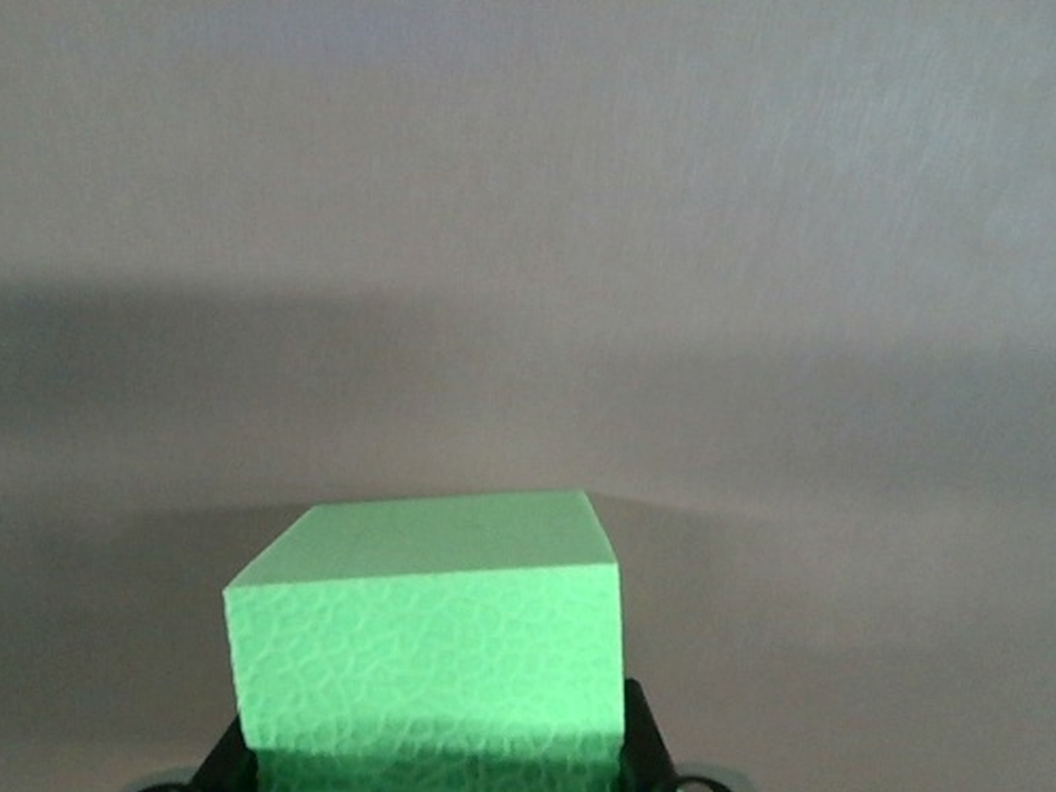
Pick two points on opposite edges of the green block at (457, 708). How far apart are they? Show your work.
Real size ≈ 5.7 cm
Edge pixels: (241, 719), (620, 701)
Size in the image = √((620 − 241)² + (719 − 701)²) = 379 px
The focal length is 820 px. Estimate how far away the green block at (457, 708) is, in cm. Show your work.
Distance from the camera = focal length × real size / size in the image = 820 × 5.7 / 379 = 12.3 cm
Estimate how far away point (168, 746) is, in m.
0.197
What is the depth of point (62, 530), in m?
0.186
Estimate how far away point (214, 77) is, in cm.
16.4
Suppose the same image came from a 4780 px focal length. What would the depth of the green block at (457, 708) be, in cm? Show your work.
Distance from the camera = focal length × real size / size in the image = 4780 × 5.7 / 379 = 71.9 cm
